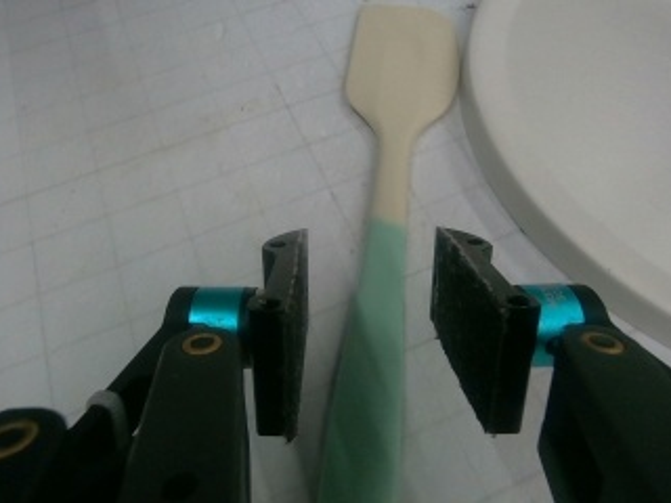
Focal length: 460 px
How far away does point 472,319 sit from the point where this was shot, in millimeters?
~78mm
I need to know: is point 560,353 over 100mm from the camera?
nope
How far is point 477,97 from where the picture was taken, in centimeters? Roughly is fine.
~15cm
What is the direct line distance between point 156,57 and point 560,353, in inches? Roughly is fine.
~7in
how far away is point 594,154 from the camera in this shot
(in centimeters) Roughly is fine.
~14cm
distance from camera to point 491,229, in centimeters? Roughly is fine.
~14cm
